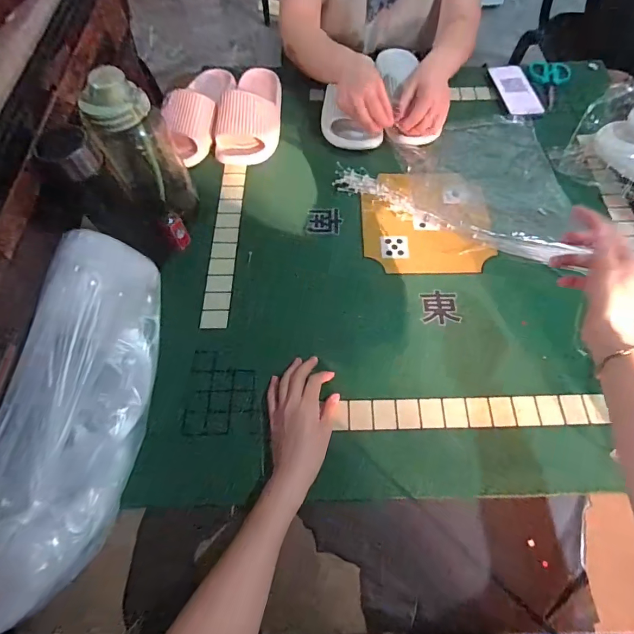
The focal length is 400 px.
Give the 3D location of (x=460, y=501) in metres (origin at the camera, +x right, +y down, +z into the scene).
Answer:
(0.175, 0.224, 0.461)

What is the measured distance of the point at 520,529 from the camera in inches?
17.50

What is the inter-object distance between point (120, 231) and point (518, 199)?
2.138 ft

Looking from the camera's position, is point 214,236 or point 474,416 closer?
point 474,416

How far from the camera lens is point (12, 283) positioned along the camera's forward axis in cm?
46.4

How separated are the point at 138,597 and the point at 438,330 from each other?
0.498m

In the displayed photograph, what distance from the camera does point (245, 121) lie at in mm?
775

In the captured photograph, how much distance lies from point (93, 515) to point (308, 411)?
10.31 inches

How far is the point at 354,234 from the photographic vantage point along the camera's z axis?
0.682 m

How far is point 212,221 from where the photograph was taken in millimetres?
709

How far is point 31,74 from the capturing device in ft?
1.680

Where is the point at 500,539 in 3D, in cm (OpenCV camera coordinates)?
(21.4, 25.9, 43.7)

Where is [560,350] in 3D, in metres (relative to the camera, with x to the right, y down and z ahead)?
(0.347, 0.049, 0.537)

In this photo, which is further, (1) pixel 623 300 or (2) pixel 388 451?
(2) pixel 388 451

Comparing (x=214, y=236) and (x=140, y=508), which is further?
(x=214, y=236)

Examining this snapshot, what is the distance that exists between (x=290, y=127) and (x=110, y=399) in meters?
0.630

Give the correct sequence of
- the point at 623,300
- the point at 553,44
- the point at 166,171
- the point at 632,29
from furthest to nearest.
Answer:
the point at 553,44
the point at 632,29
the point at 166,171
the point at 623,300

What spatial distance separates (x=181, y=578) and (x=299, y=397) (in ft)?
0.788

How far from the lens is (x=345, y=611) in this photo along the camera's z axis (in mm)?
422

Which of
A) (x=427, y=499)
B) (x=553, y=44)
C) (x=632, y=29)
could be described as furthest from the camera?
(x=553, y=44)

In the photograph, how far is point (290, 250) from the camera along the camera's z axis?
66.1 cm

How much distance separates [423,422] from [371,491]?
11.2cm

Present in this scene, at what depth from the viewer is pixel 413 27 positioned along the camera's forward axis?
36.66 inches
